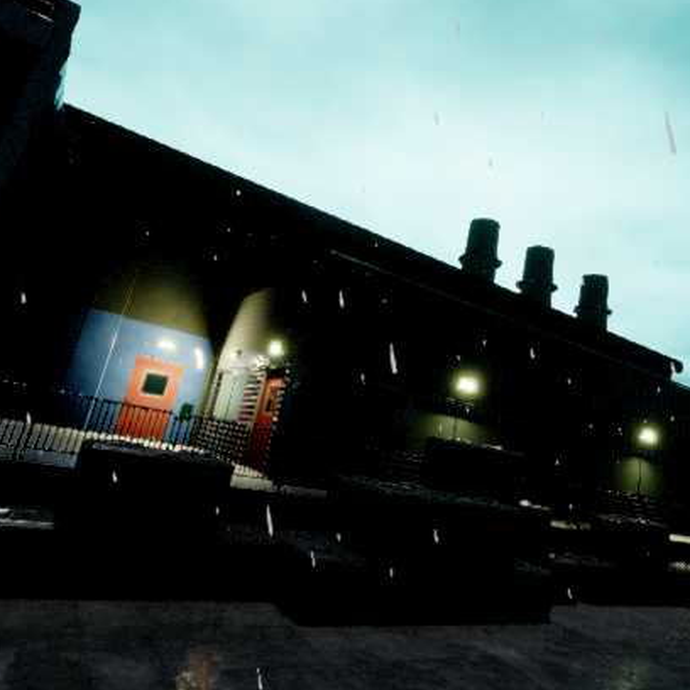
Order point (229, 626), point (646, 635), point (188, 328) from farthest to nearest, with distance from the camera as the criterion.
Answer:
point (188, 328) → point (646, 635) → point (229, 626)

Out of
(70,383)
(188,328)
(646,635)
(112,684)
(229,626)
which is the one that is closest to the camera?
(112,684)

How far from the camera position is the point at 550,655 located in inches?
322

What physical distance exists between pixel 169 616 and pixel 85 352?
11.8 meters

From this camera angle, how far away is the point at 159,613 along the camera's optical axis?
24.7 feet

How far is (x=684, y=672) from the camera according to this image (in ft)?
27.4

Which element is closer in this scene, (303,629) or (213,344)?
(303,629)

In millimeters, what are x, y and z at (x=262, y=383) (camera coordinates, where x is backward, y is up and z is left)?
(-14811, -944, 2070)

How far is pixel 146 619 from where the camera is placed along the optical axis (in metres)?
7.22

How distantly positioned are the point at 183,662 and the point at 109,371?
1309 centimetres

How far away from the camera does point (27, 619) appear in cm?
671

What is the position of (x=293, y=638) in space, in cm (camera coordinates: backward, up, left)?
(-733, -363, 58)

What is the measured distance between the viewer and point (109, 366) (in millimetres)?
17801

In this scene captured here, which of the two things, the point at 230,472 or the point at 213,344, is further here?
the point at 213,344

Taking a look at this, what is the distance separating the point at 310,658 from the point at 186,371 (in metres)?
13.3

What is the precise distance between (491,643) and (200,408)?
1273 cm

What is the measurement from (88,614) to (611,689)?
21.6 feet

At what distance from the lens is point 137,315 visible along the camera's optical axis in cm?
1822

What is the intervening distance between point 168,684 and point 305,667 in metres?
1.52

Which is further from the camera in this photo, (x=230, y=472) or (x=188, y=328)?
(x=188, y=328)

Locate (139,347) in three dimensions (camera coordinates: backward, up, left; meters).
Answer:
(-18.21, 0.01, 6.41)

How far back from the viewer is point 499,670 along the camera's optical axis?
7.28 meters

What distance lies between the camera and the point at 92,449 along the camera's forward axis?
7697 millimetres
